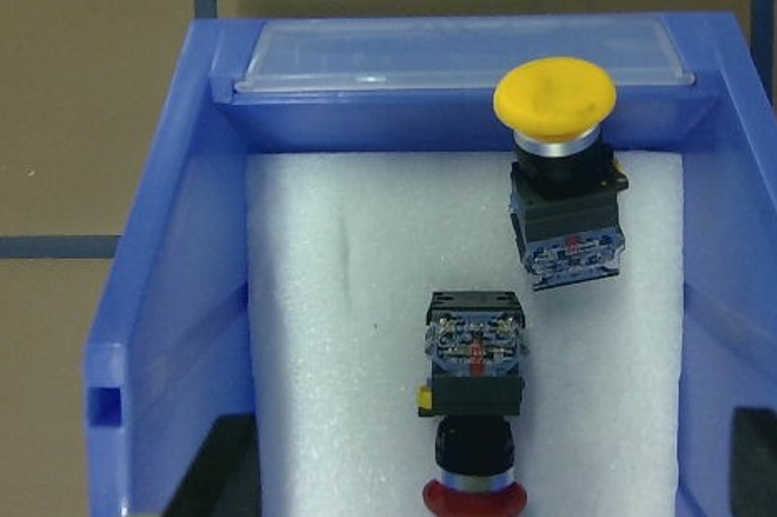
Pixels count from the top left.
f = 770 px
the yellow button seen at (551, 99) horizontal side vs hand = right
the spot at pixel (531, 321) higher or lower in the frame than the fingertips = higher
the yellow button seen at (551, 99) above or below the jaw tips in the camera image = above
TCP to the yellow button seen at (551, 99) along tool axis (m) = 0.09
